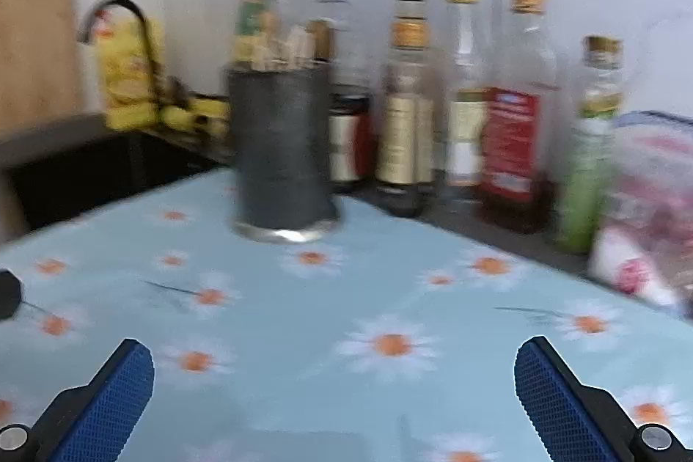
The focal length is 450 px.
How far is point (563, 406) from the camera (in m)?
0.082
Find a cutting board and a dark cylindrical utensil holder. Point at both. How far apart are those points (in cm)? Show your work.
Cutting board: pixel (21, 64), depth ≈ 72.6 cm
Dark cylindrical utensil holder: pixel (278, 111), depth ≈ 38.7 cm
Gap in the image plane ≈ 61.8 cm
Depth gap = 72.6 − 38.7 = 33.9 cm
Straight-line distance = √(gap in the image plane² + depth gap²) = √(61.8² + 33.9²) = 70.5 cm
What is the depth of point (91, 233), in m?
0.456
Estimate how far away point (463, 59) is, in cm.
42.2
